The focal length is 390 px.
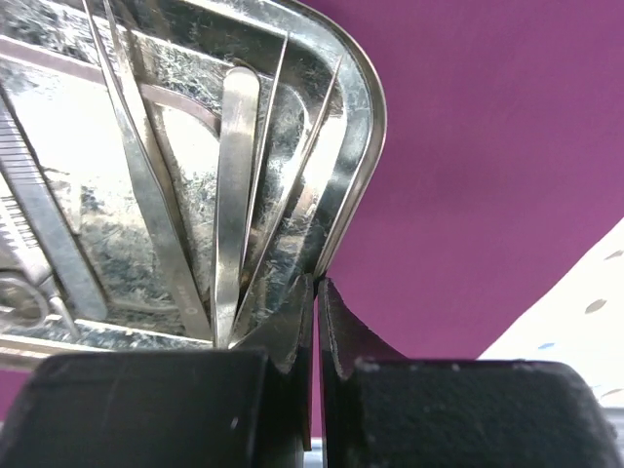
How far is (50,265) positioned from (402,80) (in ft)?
0.51

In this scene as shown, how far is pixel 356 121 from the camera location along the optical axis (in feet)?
0.42

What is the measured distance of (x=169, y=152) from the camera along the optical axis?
130 mm

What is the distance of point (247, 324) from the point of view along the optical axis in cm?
16.7

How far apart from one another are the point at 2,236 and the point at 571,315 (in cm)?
30.8

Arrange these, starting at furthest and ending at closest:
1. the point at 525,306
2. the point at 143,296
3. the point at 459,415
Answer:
the point at 525,306, the point at 143,296, the point at 459,415

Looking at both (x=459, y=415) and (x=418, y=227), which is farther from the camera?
(x=418, y=227)

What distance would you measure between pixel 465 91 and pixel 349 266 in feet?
0.32

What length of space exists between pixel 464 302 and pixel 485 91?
128mm

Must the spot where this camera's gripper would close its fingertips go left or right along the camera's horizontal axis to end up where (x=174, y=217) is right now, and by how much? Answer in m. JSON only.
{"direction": "left", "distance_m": 0.053}

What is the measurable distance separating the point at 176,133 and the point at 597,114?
0.531 feet

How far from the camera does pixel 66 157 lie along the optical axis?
0.13 m

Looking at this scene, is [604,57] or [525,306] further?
[525,306]

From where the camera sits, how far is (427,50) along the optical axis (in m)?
0.13

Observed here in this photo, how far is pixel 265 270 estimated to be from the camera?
15.4 cm

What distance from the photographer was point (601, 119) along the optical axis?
15.4cm

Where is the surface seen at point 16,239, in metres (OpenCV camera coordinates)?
(-0.118, 0.000, 0.148)

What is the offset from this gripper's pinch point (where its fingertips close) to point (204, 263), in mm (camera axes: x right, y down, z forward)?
(-45, -8, 4)

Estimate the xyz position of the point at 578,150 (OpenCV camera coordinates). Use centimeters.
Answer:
(11.1, -3.8, 16.3)

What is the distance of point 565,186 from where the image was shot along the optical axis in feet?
0.58

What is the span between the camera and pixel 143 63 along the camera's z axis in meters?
0.12

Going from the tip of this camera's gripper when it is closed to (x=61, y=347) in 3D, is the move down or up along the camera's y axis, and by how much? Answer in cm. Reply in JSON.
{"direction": "down", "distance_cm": 3.2}

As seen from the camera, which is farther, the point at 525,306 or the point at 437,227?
the point at 525,306

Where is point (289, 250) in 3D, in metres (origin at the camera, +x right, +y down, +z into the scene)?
(-0.012, 0.004, 0.150)

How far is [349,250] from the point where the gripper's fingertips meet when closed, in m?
0.05

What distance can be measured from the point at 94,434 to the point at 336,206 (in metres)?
0.12

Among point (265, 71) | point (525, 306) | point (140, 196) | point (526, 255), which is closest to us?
point (265, 71)
